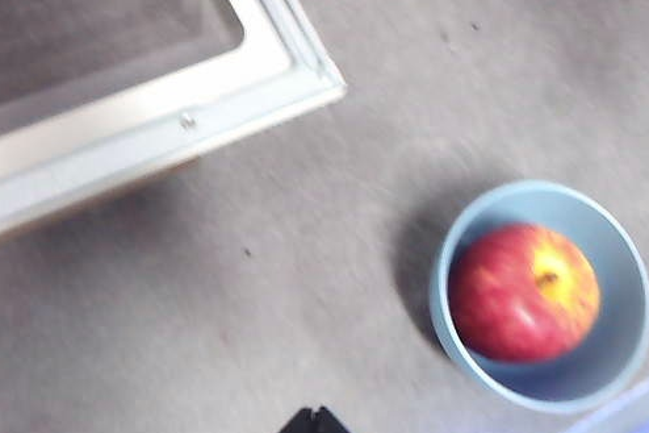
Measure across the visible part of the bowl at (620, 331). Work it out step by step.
Physical size ≈ 11.9 cm
Edge pixels: (449, 229), (640, 365)
Size in pixels = √((640 − 449)² + (365 − 229)²) = 234 px
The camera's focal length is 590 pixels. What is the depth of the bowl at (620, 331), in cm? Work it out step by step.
Depth = focal length × physical size ÷ size in pixels = 590 × 11.9 ÷ 234 = 30.0 cm
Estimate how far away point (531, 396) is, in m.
0.304
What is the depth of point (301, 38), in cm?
33.2
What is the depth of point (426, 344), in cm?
34.7
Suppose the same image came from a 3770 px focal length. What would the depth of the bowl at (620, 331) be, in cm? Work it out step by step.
Depth = focal length × physical size ÷ size in pixels = 3770 × 11.9 ÷ 234 = 191.7 cm
